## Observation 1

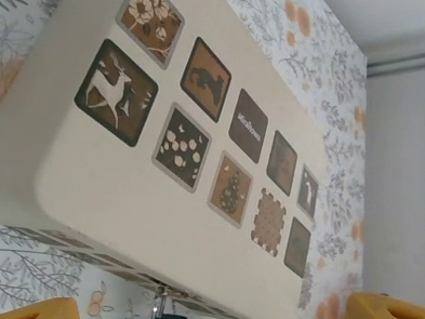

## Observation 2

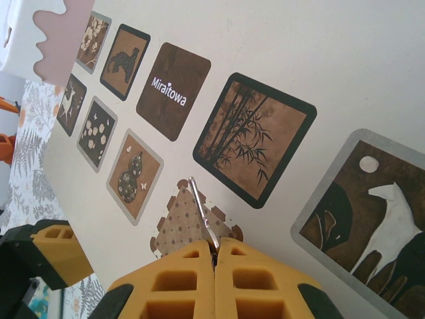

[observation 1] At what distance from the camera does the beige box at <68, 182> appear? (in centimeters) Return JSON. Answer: {"result_cm": 17.6}
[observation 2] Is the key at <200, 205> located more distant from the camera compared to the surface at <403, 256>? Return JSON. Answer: {"result": true}
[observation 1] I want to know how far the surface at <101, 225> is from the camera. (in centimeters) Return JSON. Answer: {"result_cm": 18.8}
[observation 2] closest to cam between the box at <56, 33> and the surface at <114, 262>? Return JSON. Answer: {"result": "surface at <114, 262>"}
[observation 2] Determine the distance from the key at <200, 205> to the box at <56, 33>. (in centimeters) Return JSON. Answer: {"result_cm": 35.7}
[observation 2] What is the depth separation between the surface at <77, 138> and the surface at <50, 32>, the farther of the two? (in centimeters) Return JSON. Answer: {"result_cm": 15.2}
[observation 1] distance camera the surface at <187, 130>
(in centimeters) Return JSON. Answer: {"result_cm": 23.9}
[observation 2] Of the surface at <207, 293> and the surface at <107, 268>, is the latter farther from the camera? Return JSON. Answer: {"result": true}
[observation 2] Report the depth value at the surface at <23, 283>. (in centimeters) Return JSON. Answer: {"result_cm": 20.5}
